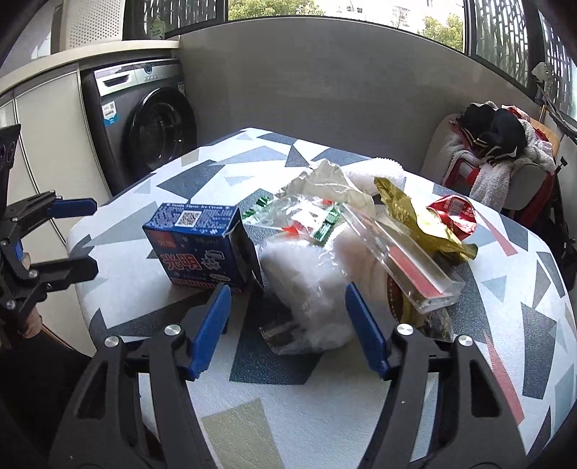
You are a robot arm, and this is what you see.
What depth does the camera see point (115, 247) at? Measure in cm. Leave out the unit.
24.8
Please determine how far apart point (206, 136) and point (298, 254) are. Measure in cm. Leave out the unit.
116.5
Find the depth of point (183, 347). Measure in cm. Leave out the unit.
6.8
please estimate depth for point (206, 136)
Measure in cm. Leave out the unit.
108.9
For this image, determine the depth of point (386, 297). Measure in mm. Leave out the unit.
135
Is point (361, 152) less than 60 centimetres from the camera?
Nope
